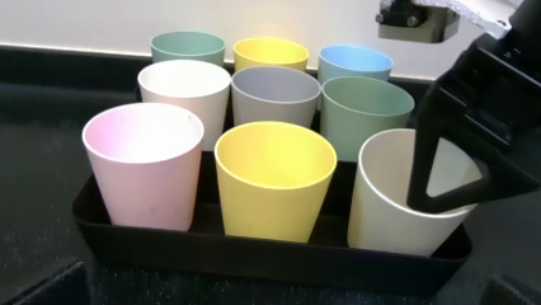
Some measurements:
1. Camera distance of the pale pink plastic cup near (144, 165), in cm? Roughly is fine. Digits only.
24
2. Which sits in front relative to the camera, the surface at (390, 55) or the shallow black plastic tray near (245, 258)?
shallow black plastic tray near (245, 258)
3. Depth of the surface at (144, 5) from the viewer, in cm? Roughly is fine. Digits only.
44
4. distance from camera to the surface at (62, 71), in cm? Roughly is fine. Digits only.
47
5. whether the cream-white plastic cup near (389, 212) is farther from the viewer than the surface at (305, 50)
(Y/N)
N
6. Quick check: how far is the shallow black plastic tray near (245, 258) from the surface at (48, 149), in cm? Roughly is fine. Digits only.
24
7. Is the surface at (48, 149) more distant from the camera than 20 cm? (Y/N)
Y
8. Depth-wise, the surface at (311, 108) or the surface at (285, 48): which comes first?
surface at (311, 108)
